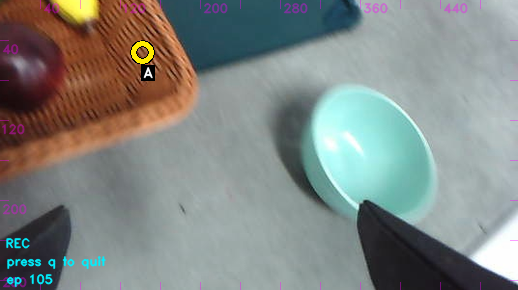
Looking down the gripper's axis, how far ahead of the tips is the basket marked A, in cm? 23.6 cm.
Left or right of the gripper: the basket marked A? Left.
